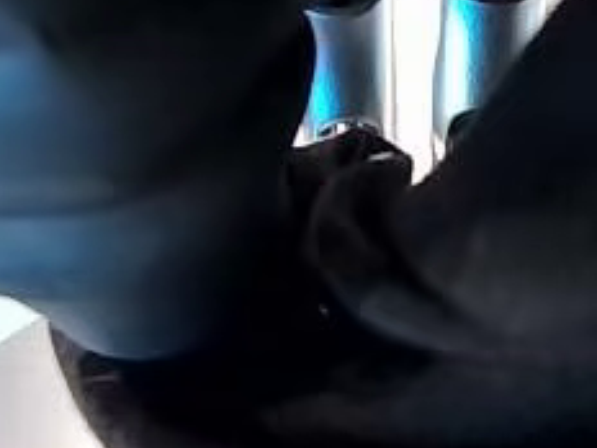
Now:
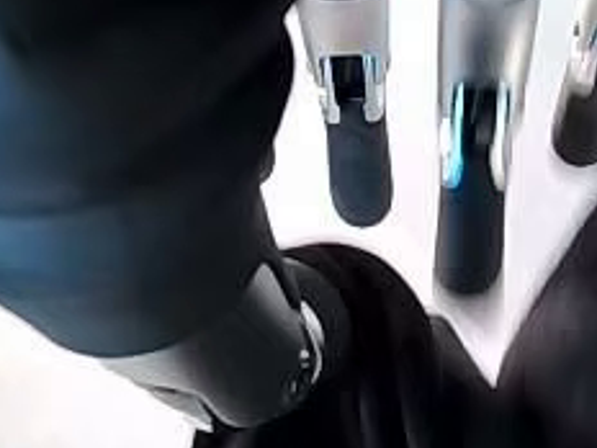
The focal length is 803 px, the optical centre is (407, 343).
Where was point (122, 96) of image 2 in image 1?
on the gripper
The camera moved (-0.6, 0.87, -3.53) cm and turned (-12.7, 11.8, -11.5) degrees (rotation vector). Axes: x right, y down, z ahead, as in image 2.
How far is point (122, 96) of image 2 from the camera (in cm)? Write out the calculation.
In image 1: it moves with the camera, so can't triangulate
Depth ~ 5.9 cm
